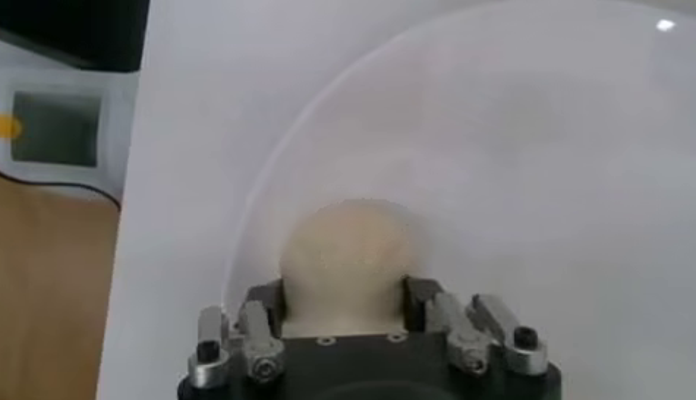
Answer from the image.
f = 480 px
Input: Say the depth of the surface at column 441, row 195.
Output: Roughly 24.7 cm
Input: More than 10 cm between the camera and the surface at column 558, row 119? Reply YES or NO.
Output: YES
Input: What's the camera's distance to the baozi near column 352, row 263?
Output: Roughly 22.8 cm
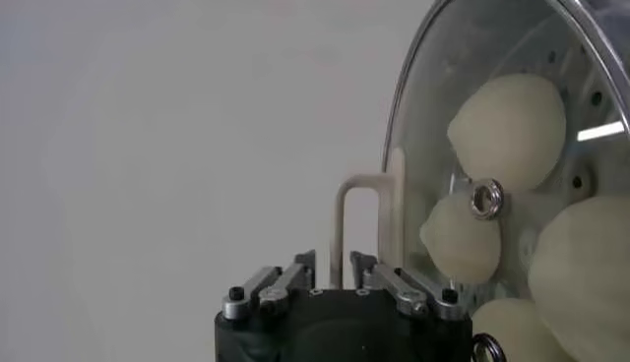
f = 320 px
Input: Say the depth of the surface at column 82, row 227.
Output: Roughly 51.6 cm
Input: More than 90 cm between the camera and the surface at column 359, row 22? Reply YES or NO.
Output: NO
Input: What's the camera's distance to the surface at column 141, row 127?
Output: Roughly 53.2 cm
